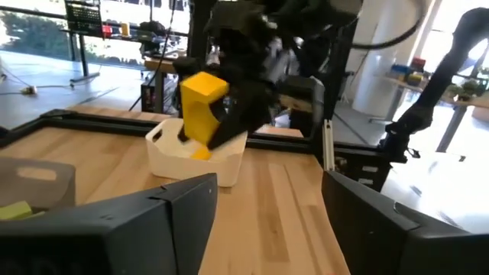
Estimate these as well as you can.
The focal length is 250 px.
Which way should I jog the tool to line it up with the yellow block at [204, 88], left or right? It's left for the yellow block at [204, 88].
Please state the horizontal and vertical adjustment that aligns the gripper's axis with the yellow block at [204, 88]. Move the gripper 2.1in left and 0.8in up.
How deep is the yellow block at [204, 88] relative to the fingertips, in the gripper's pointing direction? 5.8in forward.
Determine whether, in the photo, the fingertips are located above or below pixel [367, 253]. In the photo, the fingertips are above pixel [367, 253].
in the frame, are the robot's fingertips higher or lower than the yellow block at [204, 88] The robot's fingertips are lower in the frame.
